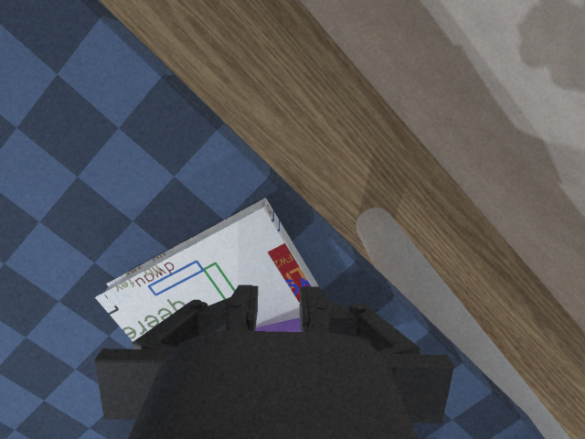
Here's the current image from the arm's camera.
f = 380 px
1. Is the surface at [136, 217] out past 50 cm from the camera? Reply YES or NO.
NO.
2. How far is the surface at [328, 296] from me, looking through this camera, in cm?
Approximately 26.9 cm.
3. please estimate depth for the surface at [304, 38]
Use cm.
Approximately 78.5 cm.
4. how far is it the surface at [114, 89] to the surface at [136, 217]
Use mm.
Approximately 78 mm.
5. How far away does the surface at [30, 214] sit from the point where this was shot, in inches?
Approximately 9.5 in.
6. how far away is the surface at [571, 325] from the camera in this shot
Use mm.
Approximately 1058 mm.
